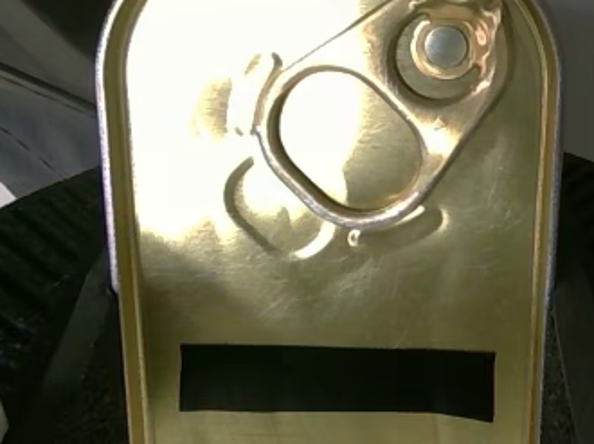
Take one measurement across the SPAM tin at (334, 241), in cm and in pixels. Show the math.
Physical size ~ 5.3 cm
Opposite edges: (112, 241), (551, 241)
Size in pixels = 551 - 112 = 439 px
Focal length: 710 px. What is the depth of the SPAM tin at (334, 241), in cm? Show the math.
Depth = focal length * physical size / size in pixels = 710 * 5.3 / 439 = 8.6 cm
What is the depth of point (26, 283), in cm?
8.3
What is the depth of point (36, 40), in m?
0.24
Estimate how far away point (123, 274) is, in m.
0.09
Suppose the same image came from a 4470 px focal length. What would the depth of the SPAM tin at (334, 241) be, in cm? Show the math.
Depth = focal length * physical size / size in pixels = 4470 * 5.3 / 439 = 54.0 cm
